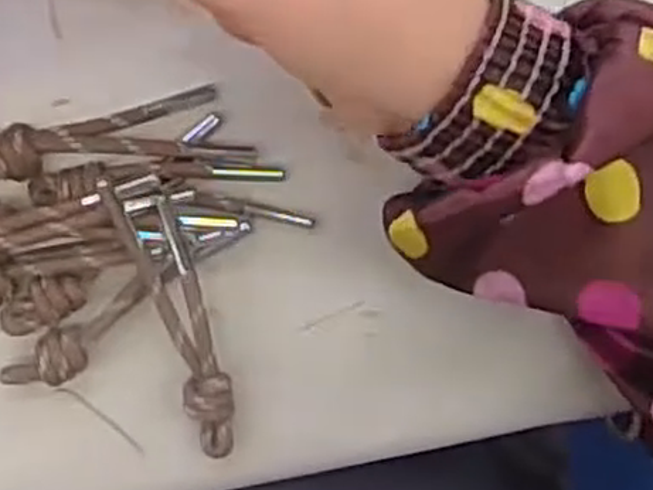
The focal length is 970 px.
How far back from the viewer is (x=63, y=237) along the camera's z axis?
296 millimetres

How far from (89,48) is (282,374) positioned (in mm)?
122

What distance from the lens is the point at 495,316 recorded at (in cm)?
33.2

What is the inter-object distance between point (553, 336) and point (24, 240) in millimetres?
173

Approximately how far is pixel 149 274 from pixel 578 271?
0.416ft

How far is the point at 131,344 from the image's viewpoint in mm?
315

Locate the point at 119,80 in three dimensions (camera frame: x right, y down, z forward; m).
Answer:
(-0.067, -0.053, 0.319)

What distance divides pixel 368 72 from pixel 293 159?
7.9 cm

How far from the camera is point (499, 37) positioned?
0.842 feet

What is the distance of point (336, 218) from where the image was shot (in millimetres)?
327

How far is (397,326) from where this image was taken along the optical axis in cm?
33.2

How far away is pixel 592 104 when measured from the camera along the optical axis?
0.248 m

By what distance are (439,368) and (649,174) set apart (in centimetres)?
9.7

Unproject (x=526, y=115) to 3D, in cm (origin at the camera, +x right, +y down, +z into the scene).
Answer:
(5.0, -3.2, 25.8)

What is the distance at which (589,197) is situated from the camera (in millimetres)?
273

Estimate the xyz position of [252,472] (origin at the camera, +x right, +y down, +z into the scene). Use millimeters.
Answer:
(-25, 76, 320)

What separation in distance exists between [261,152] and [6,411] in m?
0.120

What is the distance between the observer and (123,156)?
0.307 metres
